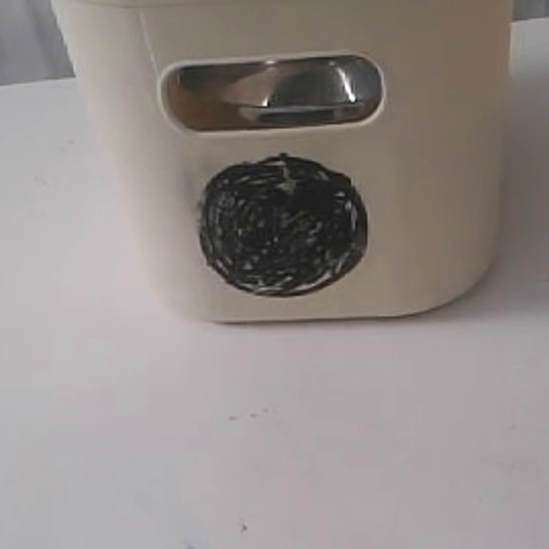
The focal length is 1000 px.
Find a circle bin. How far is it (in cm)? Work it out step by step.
Position in the image: (301, 135)
Edges: (103, 142), (501, 142)
Apparent size = 501 - 103 = 398 px
Actual size ≈ 15.4 cm
Distance from the camera = focal length × actual size / apparent size = 1000 × 15.4 / 398 = 38.7 cm
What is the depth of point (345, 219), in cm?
38.6
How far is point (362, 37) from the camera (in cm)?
33.4
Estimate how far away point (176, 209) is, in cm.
39.2
